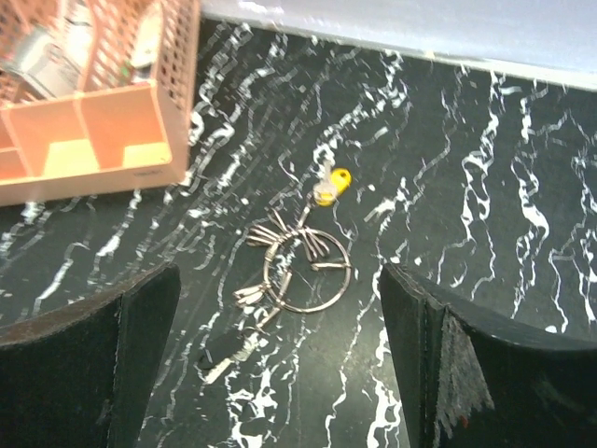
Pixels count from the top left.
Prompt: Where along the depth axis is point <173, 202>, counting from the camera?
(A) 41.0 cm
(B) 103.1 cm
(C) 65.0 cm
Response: (A)

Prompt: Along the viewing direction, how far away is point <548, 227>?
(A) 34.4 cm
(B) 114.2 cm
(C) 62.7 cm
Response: (A)

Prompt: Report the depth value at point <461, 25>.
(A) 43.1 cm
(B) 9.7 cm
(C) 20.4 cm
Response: (A)

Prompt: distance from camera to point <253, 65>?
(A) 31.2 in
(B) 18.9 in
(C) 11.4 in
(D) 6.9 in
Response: (B)

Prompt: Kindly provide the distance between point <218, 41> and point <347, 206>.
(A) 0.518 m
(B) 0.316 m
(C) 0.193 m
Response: (B)

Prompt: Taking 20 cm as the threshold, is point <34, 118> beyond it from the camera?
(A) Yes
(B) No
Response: (A)

